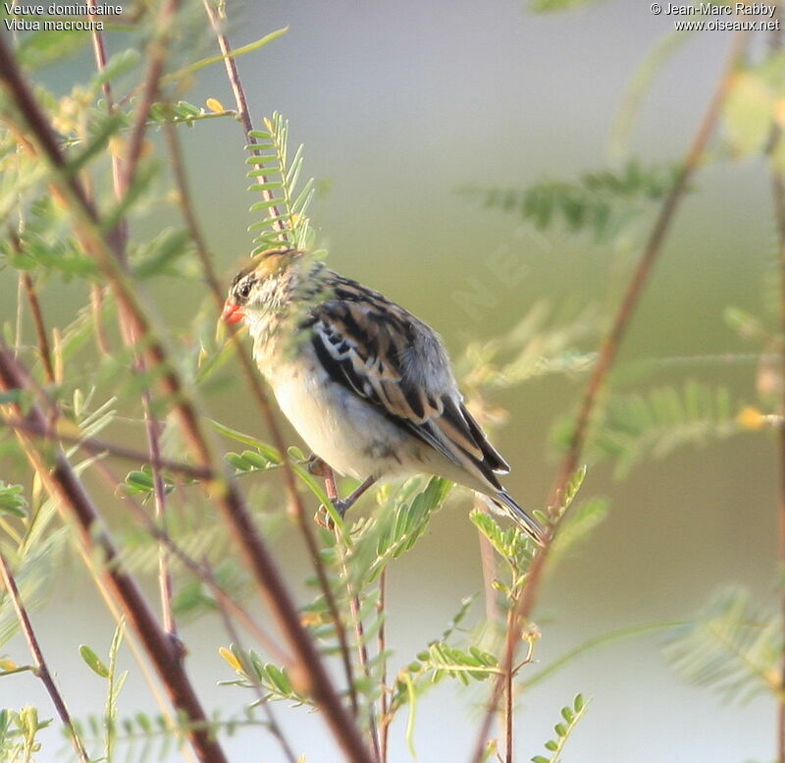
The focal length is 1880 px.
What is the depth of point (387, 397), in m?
0.54
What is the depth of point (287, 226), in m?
0.39
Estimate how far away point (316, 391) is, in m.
0.54
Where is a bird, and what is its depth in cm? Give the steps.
Position in the image: (363, 379)
Edge pixels: (242, 270), (540, 541)
Size in pixels = √((540 − 242)² + (541 − 270)²) = 403 px
Physical size ≈ 11.5 cm
Distance from the camera = focal length × physical size ÷ size in pixels = 1880 × 11.5 ÷ 403 = 53.6 cm
